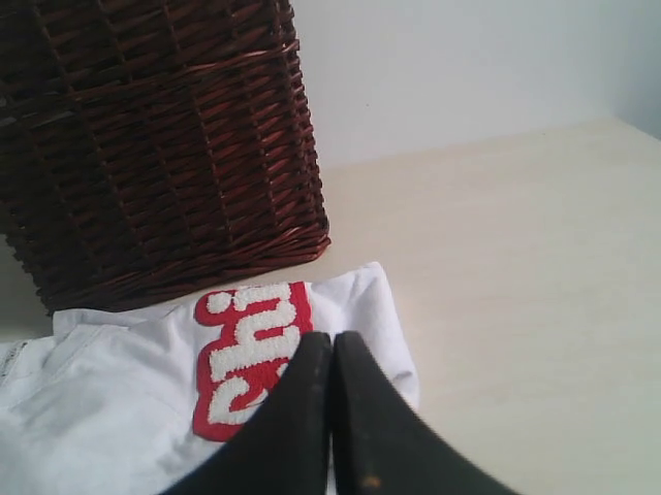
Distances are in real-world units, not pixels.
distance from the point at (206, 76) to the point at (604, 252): 0.371 m
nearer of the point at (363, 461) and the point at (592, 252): the point at (363, 461)
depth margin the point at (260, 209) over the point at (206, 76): 0.072 m
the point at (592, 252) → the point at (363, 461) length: 0.451 m
